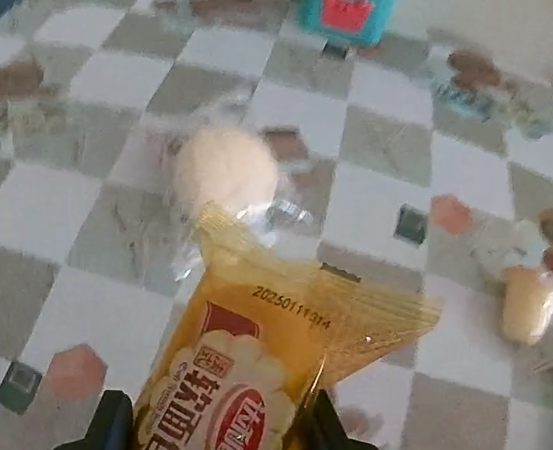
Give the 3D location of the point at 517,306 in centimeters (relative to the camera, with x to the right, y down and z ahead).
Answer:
(13.9, 4.2, 24.6)

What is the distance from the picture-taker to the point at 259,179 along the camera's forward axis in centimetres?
24.9

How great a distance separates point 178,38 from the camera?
0.361 m

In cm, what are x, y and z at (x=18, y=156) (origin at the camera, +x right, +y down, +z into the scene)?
(-16.5, -4.8, 27.7)

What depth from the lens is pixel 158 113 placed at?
31.1cm

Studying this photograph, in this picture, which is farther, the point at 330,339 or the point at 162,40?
the point at 162,40

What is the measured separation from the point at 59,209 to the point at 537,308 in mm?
282

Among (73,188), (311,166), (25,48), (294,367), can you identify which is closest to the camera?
(294,367)

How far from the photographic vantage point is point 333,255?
270 mm

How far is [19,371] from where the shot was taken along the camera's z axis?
206 millimetres

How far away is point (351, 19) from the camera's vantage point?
367 mm

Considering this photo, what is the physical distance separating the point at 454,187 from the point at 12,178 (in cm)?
29.1

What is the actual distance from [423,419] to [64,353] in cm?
18.8

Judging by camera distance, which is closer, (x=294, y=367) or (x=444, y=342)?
(x=294, y=367)

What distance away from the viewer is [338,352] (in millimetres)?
113

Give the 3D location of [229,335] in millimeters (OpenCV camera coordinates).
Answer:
(-11, 25, 107)

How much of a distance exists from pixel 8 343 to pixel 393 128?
0.935 feet

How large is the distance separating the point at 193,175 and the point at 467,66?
11.66 inches

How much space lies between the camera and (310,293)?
0.380 ft

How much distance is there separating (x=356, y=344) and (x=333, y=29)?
330mm

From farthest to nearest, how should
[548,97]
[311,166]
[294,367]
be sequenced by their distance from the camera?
[548,97] > [311,166] > [294,367]

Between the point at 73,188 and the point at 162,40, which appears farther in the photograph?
the point at 162,40

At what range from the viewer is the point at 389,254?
276 mm
